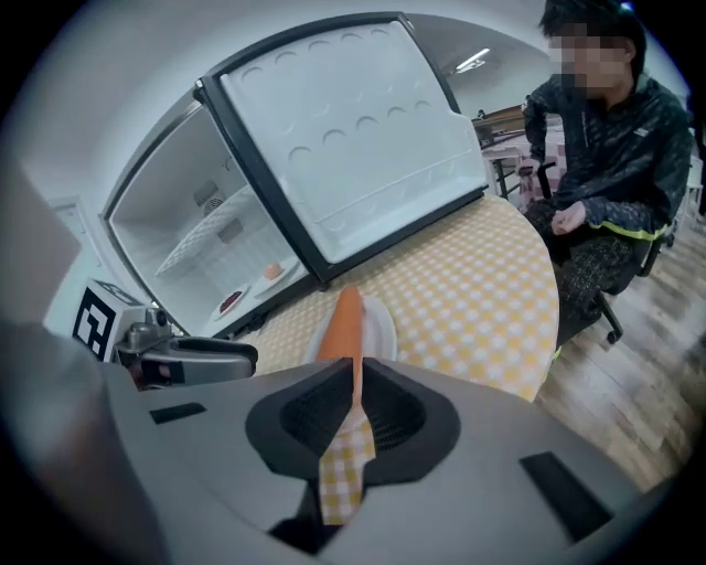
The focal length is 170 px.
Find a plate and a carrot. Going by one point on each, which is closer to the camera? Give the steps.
Plate: pixel (216, 315), depth ≈ 40.3 cm
Carrot: pixel (342, 340), depth ≈ 16.7 cm
Depths: 16.7 < 40.3
Closer to the camera: carrot
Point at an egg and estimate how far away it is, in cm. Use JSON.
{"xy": [273, 269], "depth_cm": 37.9}
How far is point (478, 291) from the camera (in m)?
0.17
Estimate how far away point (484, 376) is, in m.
0.10
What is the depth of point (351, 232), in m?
0.28
